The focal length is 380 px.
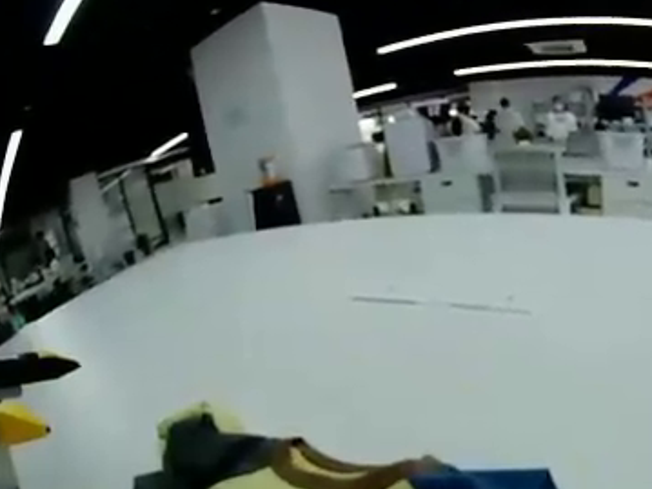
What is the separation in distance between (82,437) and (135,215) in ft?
19.119

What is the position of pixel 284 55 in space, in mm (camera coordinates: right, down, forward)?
(-373, -1614, 2970)

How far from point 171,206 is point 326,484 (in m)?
5.763

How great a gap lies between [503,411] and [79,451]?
1.660 ft

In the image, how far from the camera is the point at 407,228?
1029mm

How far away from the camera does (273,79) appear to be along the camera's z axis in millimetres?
2950

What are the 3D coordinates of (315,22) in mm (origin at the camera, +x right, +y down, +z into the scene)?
(-153, -2152, 3264)

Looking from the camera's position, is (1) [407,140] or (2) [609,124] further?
(2) [609,124]

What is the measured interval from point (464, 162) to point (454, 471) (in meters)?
2.440

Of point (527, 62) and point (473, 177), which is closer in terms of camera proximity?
point (473, 177)

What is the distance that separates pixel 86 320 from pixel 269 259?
0.631 m

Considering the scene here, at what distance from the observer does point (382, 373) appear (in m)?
0.399

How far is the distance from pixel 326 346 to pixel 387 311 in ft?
0.372

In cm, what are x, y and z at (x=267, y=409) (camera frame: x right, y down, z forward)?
(-6.5, 17.4, 38.1)

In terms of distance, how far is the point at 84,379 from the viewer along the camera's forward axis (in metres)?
0.598

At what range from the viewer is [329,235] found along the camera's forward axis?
3.811 ft

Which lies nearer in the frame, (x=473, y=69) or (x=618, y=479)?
(x=618, y=479)

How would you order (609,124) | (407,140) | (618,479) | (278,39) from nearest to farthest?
(618,479)
(407,140)
(278,39)
(609,124)

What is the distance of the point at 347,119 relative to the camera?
3.550 m

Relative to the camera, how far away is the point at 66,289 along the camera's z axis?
14.907ft

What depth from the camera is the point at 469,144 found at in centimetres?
240.5

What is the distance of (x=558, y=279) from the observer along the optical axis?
20.54 inches

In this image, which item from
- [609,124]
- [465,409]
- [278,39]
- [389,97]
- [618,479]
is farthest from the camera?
[389,97]
